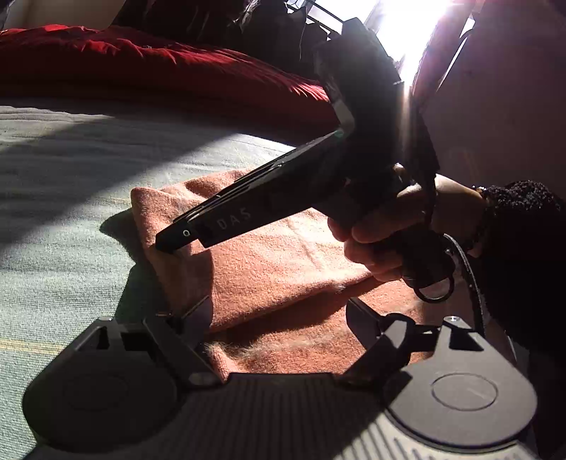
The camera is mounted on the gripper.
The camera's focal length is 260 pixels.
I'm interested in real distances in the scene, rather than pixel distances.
**What is the distance between point (188, 129) and point (152, 190), measured point to point? Roughly is fine. Tell me briefly.**
Just about 24 cm.

**Can you tell how far point (152, 190) is from the camera? Roughly is fine. Tell me briefly.**
21 cm, roughly.

**From the camera, how far is point (188, 129)? Roughly is fine. Answer in a sentence.**
Its depth is about 40 cm.

**depth from camera for point (190, 140)
Roughly is fine. Tell me briefly.**
Around 37 cm.

**Point (107, 409) is how far from point (260, 124)? Roughly is fine. Answer in a sentence.**
The distance is about 64 cm.

**Can you see whether point (255, 75) or point (330, 360) is farther from the camera? Answer in a sentence.**
Point (255, 75) is the farther one.

